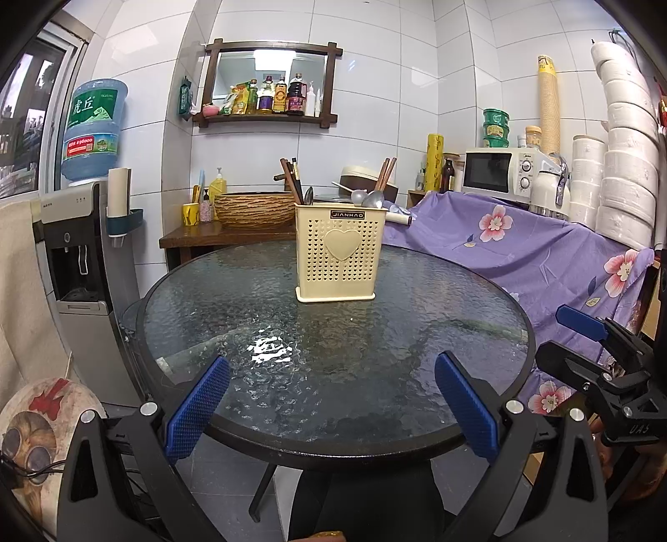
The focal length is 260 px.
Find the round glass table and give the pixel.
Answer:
(333, 358)

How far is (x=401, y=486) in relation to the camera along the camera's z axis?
19.4 centimetres

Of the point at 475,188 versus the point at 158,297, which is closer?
the point at 158,297

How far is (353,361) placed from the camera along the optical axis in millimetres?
284

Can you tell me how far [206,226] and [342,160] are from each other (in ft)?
2.656

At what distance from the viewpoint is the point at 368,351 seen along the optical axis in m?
0.303

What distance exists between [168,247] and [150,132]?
48.9 cm

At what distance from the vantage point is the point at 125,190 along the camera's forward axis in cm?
59.8

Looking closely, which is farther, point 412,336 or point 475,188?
point 475,188

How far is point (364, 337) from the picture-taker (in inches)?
13.02

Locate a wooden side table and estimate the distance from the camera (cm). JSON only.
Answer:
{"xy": [225, 237], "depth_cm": 88.7}

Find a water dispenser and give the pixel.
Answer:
[79, 267]

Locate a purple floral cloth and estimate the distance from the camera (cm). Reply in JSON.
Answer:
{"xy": [542, 259], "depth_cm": 61.6}

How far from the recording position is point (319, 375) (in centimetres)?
25.7

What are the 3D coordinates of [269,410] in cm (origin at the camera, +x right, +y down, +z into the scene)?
(-5.7, 11.7, 20.6)

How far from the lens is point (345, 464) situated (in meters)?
0.162

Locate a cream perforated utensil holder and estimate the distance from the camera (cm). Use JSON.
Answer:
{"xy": [339, 253], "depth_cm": 39.4}

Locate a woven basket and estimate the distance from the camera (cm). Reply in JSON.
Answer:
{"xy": [254, 208], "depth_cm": 90.8}

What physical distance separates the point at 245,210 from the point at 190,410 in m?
0.937

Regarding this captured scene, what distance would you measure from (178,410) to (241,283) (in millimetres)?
431

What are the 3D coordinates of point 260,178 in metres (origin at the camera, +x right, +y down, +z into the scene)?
(-0.389, -0.548, 1.254)

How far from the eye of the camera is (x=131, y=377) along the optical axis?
0.734 meters

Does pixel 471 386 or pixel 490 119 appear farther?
pixel 490 119
